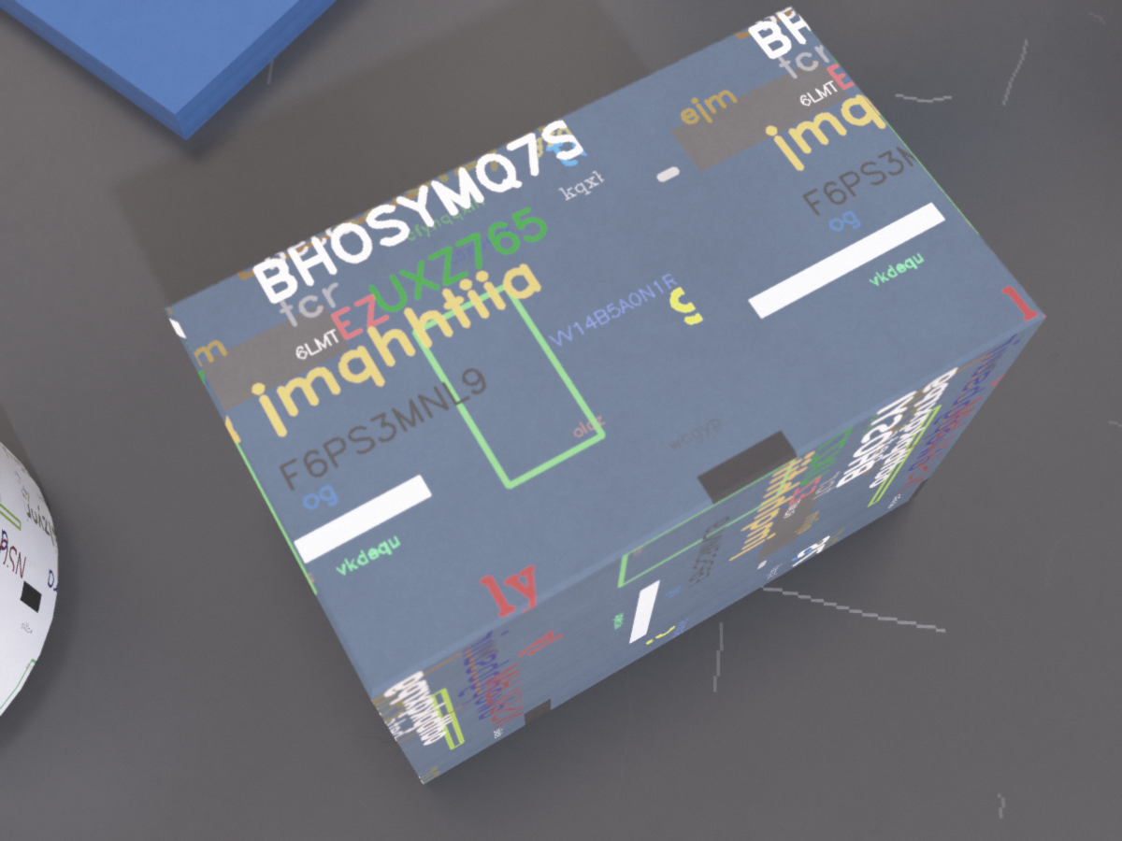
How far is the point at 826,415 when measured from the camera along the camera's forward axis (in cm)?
19.0

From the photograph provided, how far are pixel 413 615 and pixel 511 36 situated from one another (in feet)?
0.587

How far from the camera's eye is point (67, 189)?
297 mm

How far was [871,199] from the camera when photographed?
204 millimetres

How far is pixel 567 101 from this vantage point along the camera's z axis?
307mm

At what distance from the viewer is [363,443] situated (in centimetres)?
18.8

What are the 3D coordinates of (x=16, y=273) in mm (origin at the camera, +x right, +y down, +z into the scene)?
(-118, -32, 288)

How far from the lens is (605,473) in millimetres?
186

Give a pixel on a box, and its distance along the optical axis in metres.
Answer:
(605,379), 0.192 metres

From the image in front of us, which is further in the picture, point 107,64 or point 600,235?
point 107,64

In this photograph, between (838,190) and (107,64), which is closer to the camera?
(838,190)

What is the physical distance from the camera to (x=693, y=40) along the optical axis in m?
0.314

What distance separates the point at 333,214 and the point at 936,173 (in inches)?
5.31

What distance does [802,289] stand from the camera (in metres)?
0.198

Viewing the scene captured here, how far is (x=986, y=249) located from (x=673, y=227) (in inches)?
1.86

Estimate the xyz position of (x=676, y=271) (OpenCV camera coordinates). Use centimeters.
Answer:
(1.7, -2.2, 19.9)

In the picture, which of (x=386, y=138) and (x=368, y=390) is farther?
(x=386, y=138)

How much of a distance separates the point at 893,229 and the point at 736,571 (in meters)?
0.067
